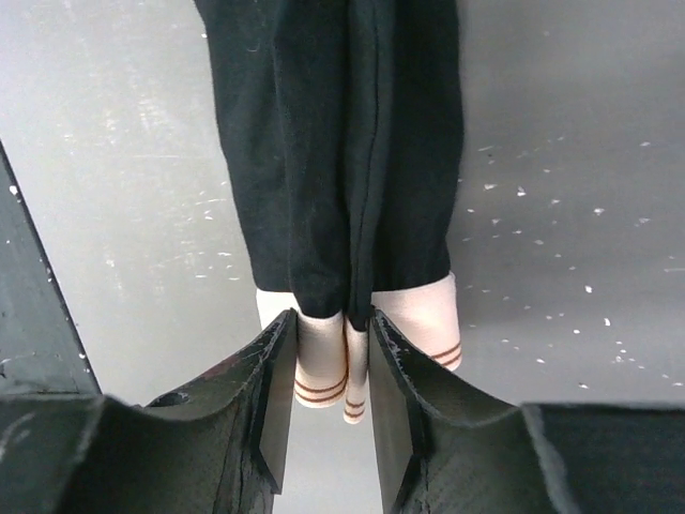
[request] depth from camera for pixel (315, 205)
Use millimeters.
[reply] Relative to the camera, pixel (315, 205) sits at a depth of 136 mm.
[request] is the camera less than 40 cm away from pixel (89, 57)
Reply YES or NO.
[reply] YES.
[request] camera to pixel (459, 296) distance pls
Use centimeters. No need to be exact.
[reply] Relative to the camera, pixel (459, 296) sits at a depth of 18 cm.
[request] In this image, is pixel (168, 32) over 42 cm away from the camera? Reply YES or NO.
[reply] NO.
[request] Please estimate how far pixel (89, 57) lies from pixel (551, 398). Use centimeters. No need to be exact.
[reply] Measured in 3D, the distance from pixel (89, 57) to pixel (551, 398) is 25 cm.
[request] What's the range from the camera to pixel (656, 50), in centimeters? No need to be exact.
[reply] From the lens, pixel (656, 50) is about 13 cm away.
